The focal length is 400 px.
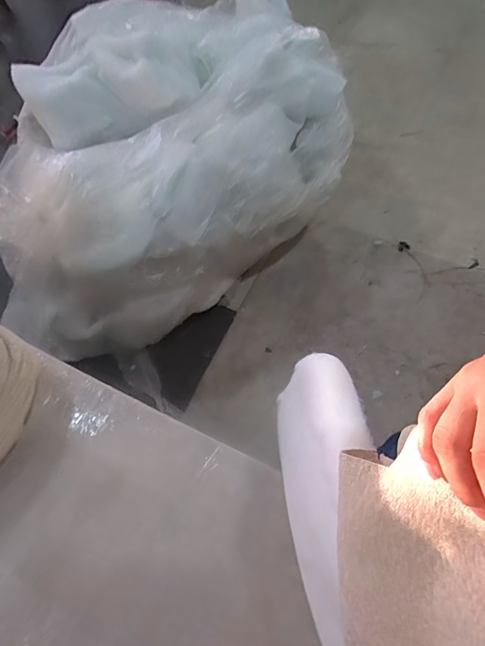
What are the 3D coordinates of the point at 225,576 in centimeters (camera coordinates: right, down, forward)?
(-2.1, 34.0, 52.7)

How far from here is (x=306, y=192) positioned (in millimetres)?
1278

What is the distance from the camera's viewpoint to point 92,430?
0.631 m

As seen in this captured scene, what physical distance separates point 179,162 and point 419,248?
996mm

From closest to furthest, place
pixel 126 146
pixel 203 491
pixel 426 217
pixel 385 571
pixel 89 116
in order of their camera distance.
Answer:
pixel 385 571
pixel 203 491
pixel 126 146
pixel 89 116
pixel 426 217

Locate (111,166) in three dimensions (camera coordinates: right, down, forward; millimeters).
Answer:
(-322, -392, 1055)

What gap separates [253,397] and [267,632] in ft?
3.019

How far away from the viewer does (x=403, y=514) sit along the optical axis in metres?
0.285

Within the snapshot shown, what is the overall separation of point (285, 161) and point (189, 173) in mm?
317

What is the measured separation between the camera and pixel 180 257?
116.0 centimetres

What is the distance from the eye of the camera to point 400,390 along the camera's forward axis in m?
1.331

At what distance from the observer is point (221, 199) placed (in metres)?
1.121

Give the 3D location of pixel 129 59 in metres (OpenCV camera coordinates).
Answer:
(-0.301, -0.718, 1.155)

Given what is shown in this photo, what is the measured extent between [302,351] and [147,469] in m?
0.896

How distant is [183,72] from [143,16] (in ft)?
1.118

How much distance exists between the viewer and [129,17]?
140.7 centimetres

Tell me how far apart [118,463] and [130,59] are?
108.2 cm

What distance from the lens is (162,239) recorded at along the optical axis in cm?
111.1

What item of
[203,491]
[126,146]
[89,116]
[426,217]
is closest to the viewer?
[203,491]

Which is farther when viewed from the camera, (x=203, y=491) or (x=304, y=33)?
(x=304, y=33)

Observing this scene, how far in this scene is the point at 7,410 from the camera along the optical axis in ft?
1.916

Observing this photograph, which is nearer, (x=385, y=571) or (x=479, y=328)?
(x=385, y=571)

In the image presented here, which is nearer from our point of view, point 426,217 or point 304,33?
point 304,33
